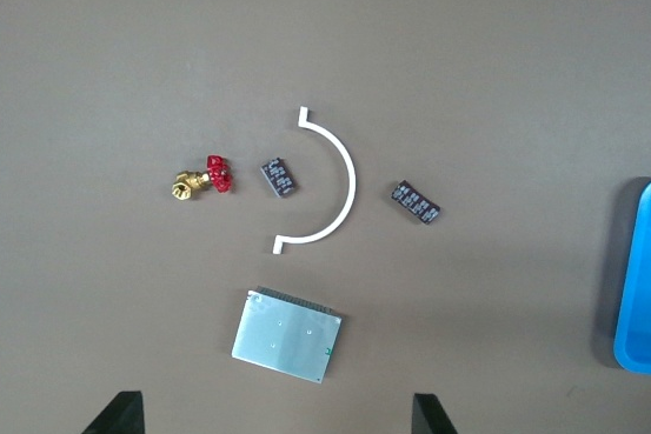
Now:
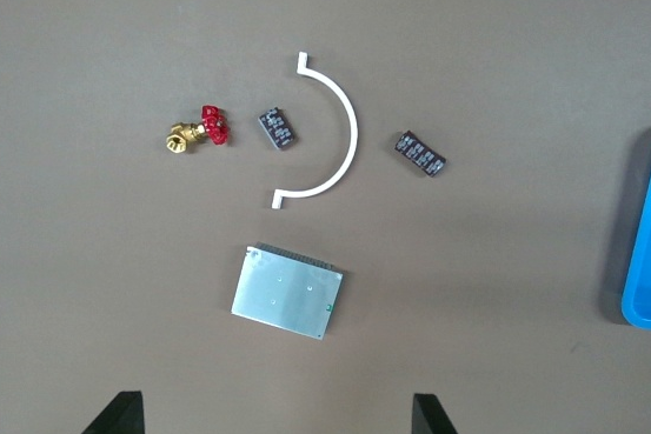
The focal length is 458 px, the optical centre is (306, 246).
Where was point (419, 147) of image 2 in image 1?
[415, 196]
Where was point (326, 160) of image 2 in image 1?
[326, 207]
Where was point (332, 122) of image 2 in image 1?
[331, 172]
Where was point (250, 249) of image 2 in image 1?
[251, 293]
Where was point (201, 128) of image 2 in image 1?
[206, 177]
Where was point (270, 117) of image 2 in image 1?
[272, 166]
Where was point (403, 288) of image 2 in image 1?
[400, 332]
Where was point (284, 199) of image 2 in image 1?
[284, 244]
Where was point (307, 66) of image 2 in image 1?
[308, 119]
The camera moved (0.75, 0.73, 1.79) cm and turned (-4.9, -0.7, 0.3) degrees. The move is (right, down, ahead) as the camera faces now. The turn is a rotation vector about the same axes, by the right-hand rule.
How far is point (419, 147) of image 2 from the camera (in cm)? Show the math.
Same point in image 1: (415, 196)
Lens distortion: small
With the camera's turn undone = (415, 196) rotated by (4.9, 0.7, -0.3) degrees = (422, 155)
Parallax in y = 155 - 147 = 8 px, too small to triangulate
Depth by eye: about 56.4 cm
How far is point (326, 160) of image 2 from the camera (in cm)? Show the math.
Same point in image 1: (326, 207)
Lens distortion: small
With the camera's turn undone = (326, 207) rotated by (4.9, 0.7, -0.3) degrees = (332, 167)
Parallax in y = 167 - 160 = 7 px, too small to triangulate
Depth by eye: about 60.5 cm
